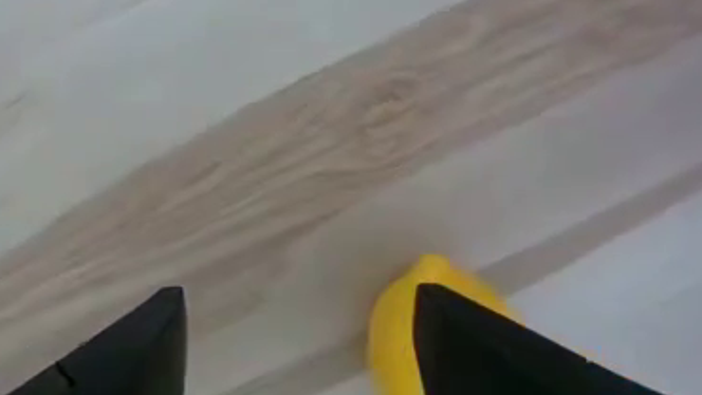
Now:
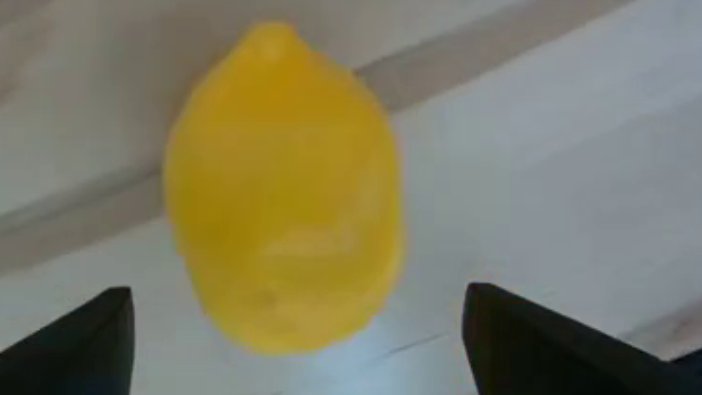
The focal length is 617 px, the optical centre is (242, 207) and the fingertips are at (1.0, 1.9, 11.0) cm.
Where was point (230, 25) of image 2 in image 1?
[399, 250]
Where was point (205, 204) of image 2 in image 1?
[398, 366]
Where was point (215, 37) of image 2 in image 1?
[390, 258]
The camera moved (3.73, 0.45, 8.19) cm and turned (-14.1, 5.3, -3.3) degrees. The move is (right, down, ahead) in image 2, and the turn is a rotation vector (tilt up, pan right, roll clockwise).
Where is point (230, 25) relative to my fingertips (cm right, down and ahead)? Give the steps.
Same point in image 1: (399, 250)
Lens distortion: small
Without the rotation = (399, 250) rotated by (14.1, -5.3, 3.3) degrees = (342, 105)
Parallax in x = 342 - 230 = 112 px
Pixels from centre = 342 - 242 = 100 px
Depth = (focal length · move right - pixels from centre · move ahead) / parallax = (617 · 3.73 - 100 · 8.19) / 112 = (2301.41 - 819) / 112 = 1482.41 / 112 = 13.2 cm
Right of the camera = (x - centre x) · depth / focal length = (230 - 242) · 13.2 / 617 = -0.3 cm
Down from the camera = (y - centre y) · depth / focal length = (25 - 207) · 13.2 / 617 = -3.9 cm
From the fingertips = (right, down, depth) - fingertips = (-0.3, -3.9, 13.2) - (1.0, 1.9, 11.0) = (-1.3, -5.8, 2.2) cm
Between the fingers? no
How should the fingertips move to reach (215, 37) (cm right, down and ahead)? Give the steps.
Same point in image 1: (390, 258)
Lens distortion: small
Without the rotation = (390, 258) rotated by (14.1, -5.3, 3.3) degrees = (333, 112)
Parallax in x = 333 - 215 = 118 px
Pixels from centre = 333 - 242 = 91 px
Depth = (focal length · move right - pixels from centre · move ahead) / parallax = (617 · 3.73 - 91 · 8.19) / 118 = (2301.41 - 745.29) / 118 = 1556.12 / 118 = 13.2 cm
Right of the camera = (x - centre x) · depth / focal length = (215 - 242) · 13.2 / 617 = -0.6 cm
Down from the camera = (y - centre y) · depth / focal length = (37 - 207) · 13.2 / 617 = -3.6 cm
From the fingertips = (right, down, depth) - fingertips = (-0.6, -3.6, 13.2) - (1.0, 1.9, 11.0) = (-1.6, -5.5, 2.2) cm
Between the fingers? no
